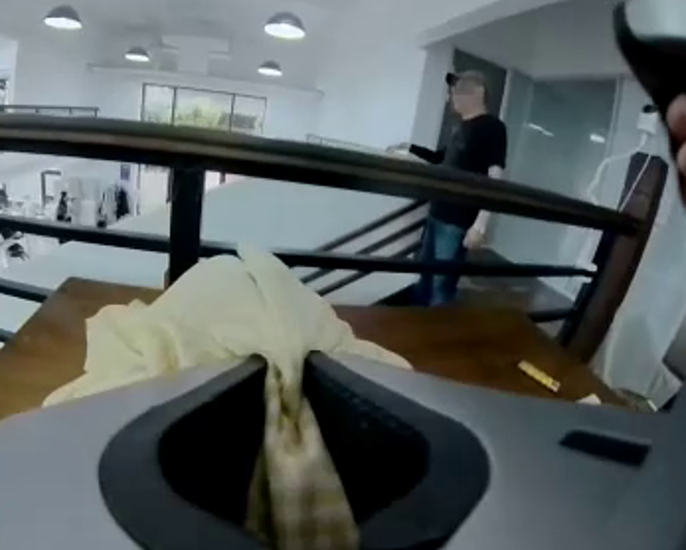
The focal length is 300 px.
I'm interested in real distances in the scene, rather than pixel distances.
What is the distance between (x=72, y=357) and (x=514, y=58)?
4429mm

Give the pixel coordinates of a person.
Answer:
(463, 163)

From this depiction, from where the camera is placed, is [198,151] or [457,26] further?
[457,26]

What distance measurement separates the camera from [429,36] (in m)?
2.255

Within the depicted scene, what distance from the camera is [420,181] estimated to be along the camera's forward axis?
22.87 inches

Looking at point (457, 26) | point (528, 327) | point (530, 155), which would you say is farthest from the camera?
point (530, 155)

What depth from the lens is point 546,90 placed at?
3089mm

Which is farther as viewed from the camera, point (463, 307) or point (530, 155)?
point (530, 155)

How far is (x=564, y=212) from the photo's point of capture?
2.499ft

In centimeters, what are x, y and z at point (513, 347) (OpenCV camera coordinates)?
(33.2, 14.8, 57.2)

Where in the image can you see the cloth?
[295,491]

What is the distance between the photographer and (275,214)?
1.988 meters

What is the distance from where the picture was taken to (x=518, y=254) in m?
3.854

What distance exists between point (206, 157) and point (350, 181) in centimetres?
26.8

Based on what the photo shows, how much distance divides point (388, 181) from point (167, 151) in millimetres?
414

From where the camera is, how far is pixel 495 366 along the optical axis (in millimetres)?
510

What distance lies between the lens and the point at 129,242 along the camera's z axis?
49.3 cm

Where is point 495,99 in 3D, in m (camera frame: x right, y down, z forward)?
(1.946, -2.021, 3.141)

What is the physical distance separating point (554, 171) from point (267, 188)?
11.470 ft
